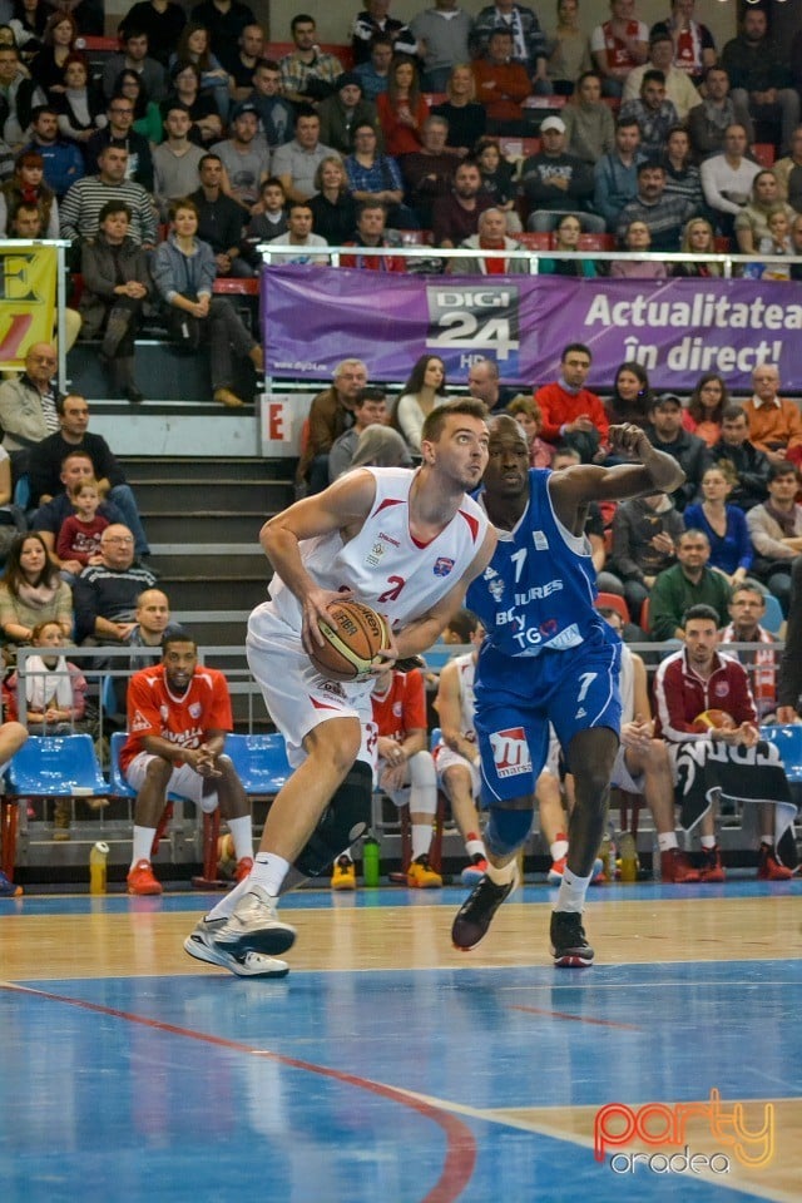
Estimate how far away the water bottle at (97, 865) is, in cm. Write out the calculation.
Edges: (99, 841), (96, 896)
Real size ≈ 33.9 cm
Apparent size = sqrt((99 - 96)^2 + (896 - 841)^2) = 55 px
Focal length ≈ 1980 px
Distance = focal length * real size / apparent size = 1980 * 33.9 / 55 = 1220.4 cm
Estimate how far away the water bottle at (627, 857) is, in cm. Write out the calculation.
Edges: (629, 832), (629, 883)
Real size ≈ 33.0 cm
Apparent size = 883 - 832 = 51 px
Distance = focal length * real size / apparent size = 1980 * 33.0 / 51 = 1281.2 cm
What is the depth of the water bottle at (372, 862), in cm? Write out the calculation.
Edges: (371, 835), (371, 888)
Real size ≈ 33.7 cm
Apparent size = 888 - 835 = 53 px
Distance = focal length * real size / apparent size = 1980 * 33.7 / 53 = 1259.0 cm
